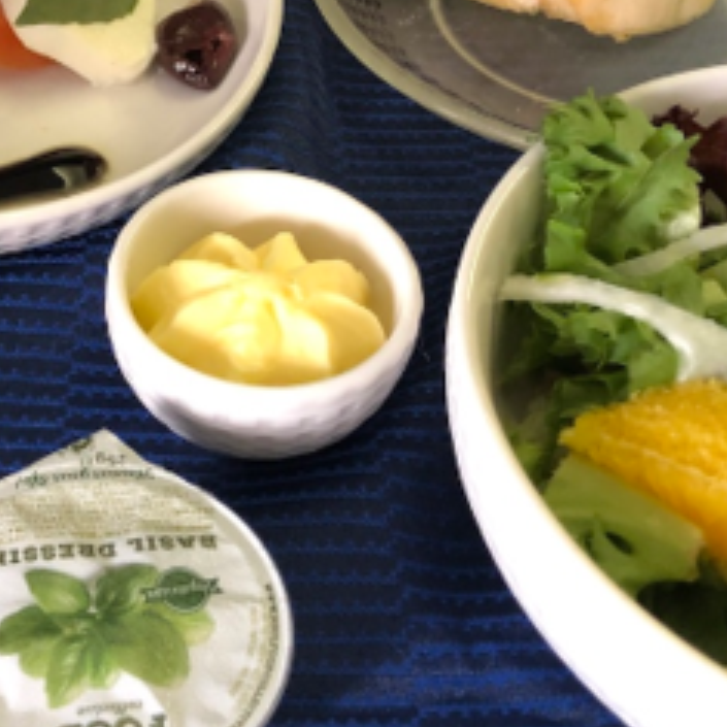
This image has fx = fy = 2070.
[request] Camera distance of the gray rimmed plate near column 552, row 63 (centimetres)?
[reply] I'd say 46.3 cm.
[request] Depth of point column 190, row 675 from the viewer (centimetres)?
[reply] Roughly 32.7 cm from the viewpoint.
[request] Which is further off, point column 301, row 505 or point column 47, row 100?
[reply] Point column 47, row 100 sits farther back.
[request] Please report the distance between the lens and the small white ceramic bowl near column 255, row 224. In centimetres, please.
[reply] 40.0 cm.
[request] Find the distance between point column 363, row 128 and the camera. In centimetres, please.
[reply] Around 44.9 cm.
